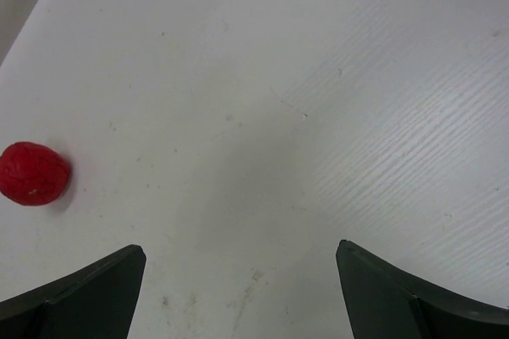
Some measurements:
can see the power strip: NO
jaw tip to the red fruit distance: 29 centimeters
